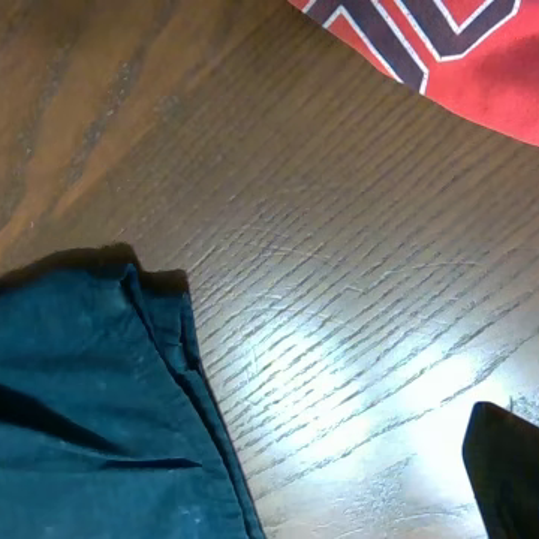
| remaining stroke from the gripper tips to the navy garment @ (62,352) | 11.4 centimeters |
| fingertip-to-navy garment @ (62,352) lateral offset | left: 7.4 centimeters |
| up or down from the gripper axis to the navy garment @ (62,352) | down |
